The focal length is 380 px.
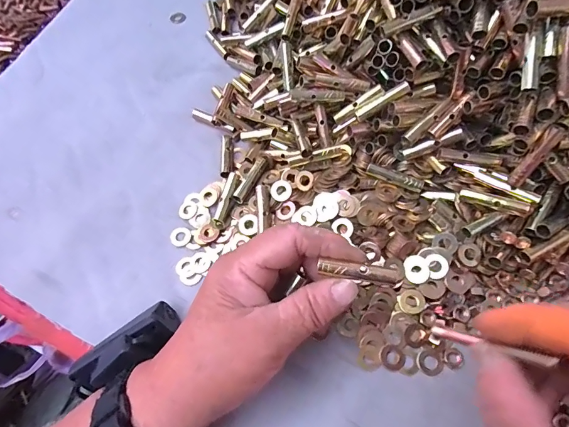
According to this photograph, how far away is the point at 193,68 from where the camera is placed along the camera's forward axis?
15.15 inches

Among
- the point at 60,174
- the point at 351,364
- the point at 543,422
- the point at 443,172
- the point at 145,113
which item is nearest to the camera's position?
the point at 543,422

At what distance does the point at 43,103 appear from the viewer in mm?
360

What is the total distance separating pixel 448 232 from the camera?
266 millimetres

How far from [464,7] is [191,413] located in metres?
0.291

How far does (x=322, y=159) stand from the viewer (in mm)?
299

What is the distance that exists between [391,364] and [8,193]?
0.325 meters

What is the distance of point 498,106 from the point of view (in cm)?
26.6

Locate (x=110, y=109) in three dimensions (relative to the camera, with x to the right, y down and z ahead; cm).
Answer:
(-16.3, -9.8, 35.3)

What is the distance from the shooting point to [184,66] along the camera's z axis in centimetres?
38.7

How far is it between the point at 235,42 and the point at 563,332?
0.353 metres

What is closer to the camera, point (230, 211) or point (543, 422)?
point (543, 422)

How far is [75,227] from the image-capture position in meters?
0.297

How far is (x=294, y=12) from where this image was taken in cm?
34.1

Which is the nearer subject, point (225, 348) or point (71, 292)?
point (225, 348)

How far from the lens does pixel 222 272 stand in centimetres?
20.5

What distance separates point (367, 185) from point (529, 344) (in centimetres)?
15.9

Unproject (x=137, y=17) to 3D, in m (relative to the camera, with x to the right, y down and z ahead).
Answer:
(-0.163, -0.219, 0.419)

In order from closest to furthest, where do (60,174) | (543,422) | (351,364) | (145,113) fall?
(543,422) → (351,364) → (60,174) → (145,113)

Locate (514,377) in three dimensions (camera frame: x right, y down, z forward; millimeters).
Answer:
(98, 70, 160)

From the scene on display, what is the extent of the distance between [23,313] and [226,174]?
189 mm

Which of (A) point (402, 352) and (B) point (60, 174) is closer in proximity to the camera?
(A) point (402, 352)

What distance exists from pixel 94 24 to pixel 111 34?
1.11 inches
